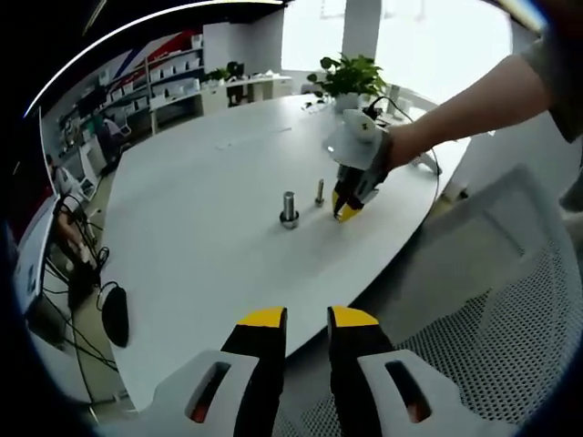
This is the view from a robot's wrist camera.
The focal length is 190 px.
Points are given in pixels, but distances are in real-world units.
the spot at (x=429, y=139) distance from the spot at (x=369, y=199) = 14.5 cm
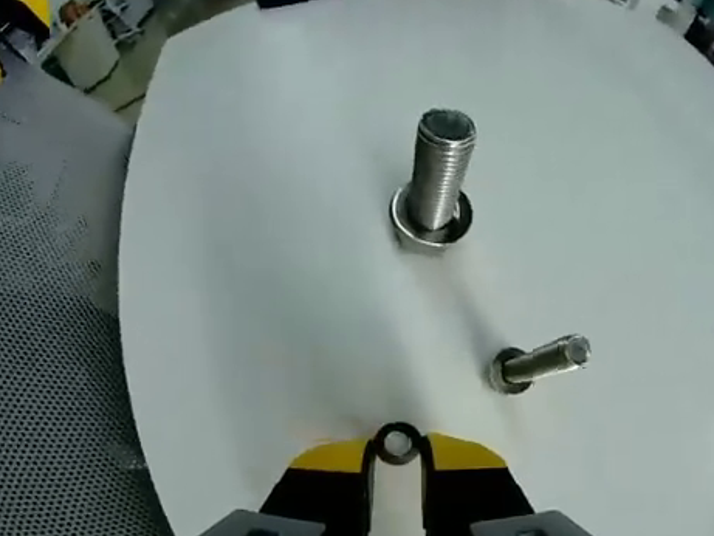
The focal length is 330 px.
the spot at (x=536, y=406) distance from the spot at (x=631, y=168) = 19.5 cm
